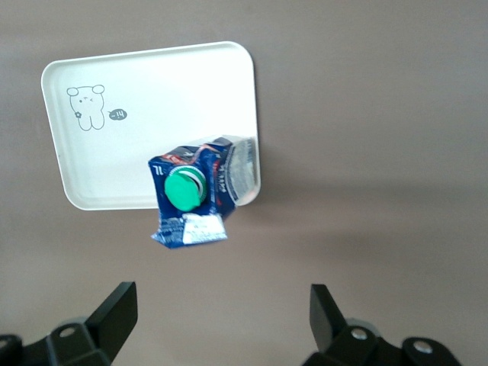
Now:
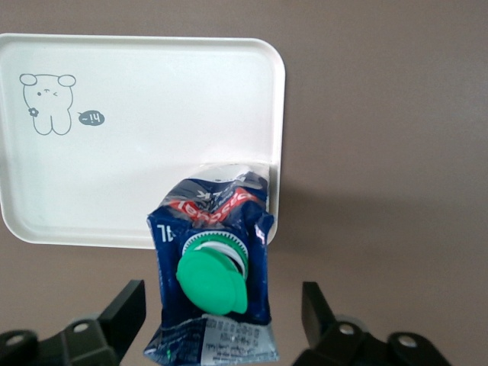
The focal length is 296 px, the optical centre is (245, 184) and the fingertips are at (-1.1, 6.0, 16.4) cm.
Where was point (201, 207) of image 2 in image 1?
[183, 158]
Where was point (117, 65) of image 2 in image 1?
[131, 74]
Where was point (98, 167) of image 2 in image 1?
[126, 150]
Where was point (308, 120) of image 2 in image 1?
[276, 98]
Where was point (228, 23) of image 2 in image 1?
[208, 32]
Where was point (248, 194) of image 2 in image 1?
[209, 148]
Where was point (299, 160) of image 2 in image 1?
[272, 130]
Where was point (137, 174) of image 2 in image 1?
[154, 152]
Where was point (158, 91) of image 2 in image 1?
[163, 89]
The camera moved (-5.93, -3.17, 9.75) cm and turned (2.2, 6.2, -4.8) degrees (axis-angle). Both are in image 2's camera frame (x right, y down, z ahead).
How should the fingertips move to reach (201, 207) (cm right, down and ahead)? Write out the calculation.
Match in image 1: (183, 158)
Lens distortion: small
Without the rotation = (183, 158) rotated by (-2.2, -6.2, 4.8) degrees = (151, 162)
Disparity in x = 151 − 201 = -50 px
Pixels from centre = 151 − 245 = -94 px
Depth = (focal length × move right − pixels from centre × move ahead) / disparity = (296 × (-5.93) − (-94) × 9.75) / (-50) = (-1755.28 − (-916.5)) / (-50) = -838.78 / (-50) = 16.8 cm
Right of the camera = (x − centre x) × depth / focal length = (201 − 245) × 16.8 / 296 = -2.5 cm
Down from the camera = (y − centre y) × depth / focal length = (207 − 184) × 16.8 / 296 = 1.3 cm
Offset = (right, down, depth) − fingertips = (-2.5, 1.3, 16.8) − (-1.1, 6.0, 16.4) = (-1.4, -4.7, 0.4) cm
Between the fingers? no
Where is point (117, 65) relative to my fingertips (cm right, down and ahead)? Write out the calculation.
Match in image 1: (131, 74)
Lens distortion: small
Without the rotation = (131, 74) rotated by (-2.2, -6.2, 4.8) degrees = (104, 71)
Disparity in x = 104 − 117 = -13 px
Pixels from centre = 104 − 245 = -141 px
Depth = (focal length × move right − pixels from centre × move ahead) / disparity = (296 × (-5.93) − (-141) × 9.75) / (-13) = (-1755.28 − (-1374.75)) / (-13) = -380.53 / (-13) = 29.3 cm
Right of the camera ≈ -12.9 cm
Down from the camera ≈ -11.8 cm
Offset = (right, down, depth) − fingertips = (-12.9, -11.8, 29.3) − (-1.1, 6.0, 16.4) = (-11.8, -17.8, 12.9) cm
Between the fingers? no
